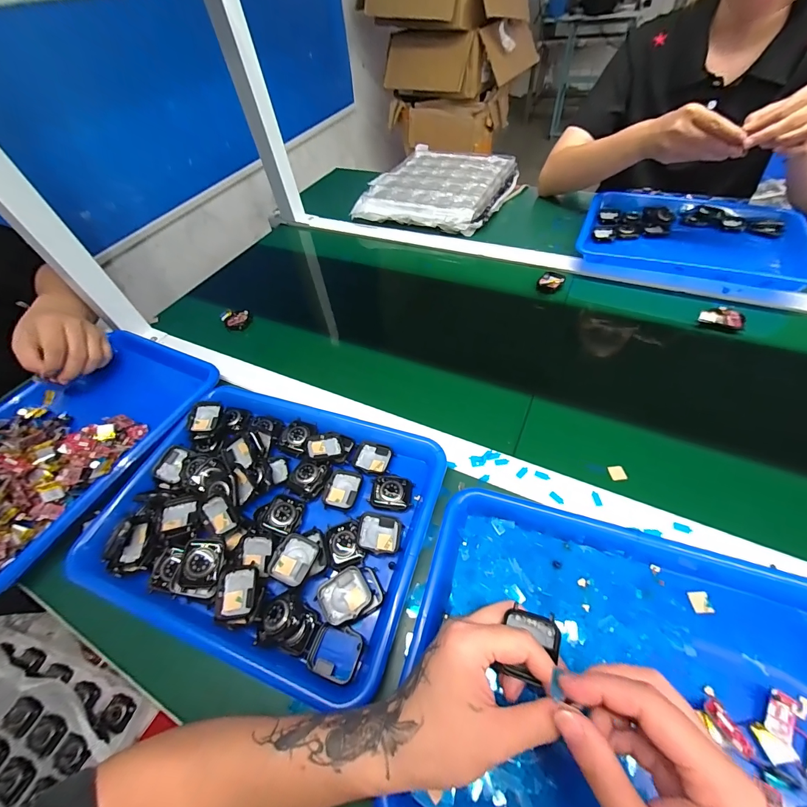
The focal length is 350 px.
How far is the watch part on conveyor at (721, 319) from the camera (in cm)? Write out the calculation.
Edge pixels: (699, 314), (745, 323)
Physical size ≈ 6.8 cm
Size in the image = √((745 - 699)² + (323 - 314)²) = 47 px
Distance = focal length · physical size / size in the image = 350 · 6.8 / 47 = 50.6 cm
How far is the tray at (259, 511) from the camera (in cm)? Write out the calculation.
Edge pixels: (69, 549), (392, 647)
Physical size ≈ 36.6 cm
Size in the image = √((392 - 69)² + (647 - 549)²) = 338 px
Distance = focal length · physical size / size in the image = 350 · 36.6 / 338 = 37.9 cm
